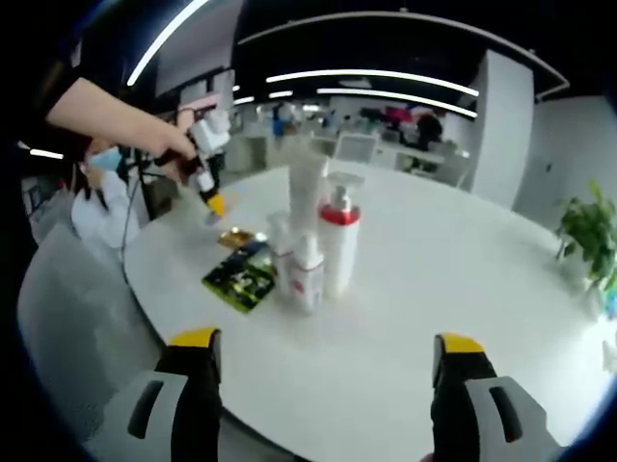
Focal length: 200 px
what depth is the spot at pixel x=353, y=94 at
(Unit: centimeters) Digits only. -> 357.1
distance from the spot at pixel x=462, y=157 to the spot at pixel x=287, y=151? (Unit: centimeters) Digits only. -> 224.6
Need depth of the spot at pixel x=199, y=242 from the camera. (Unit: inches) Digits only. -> 15.1
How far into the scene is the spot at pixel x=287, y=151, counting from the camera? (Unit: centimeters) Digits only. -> 268.1
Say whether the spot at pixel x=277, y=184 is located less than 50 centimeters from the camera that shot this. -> no
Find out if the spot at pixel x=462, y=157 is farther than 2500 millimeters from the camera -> no
